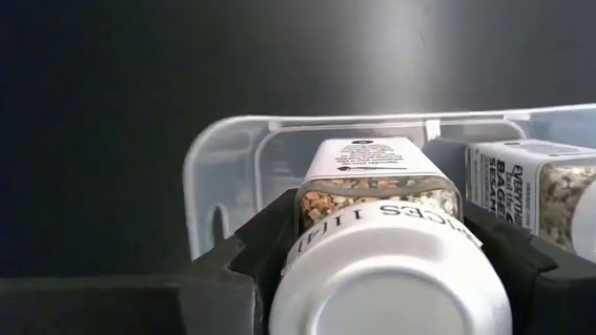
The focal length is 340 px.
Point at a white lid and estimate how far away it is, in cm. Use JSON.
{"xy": [390, 275], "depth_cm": 5.9}
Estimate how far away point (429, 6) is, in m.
0.209
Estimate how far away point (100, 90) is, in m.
0.206
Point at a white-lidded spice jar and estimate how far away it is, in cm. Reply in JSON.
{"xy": [369, 170], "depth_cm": 9.2}
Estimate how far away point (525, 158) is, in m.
0.154
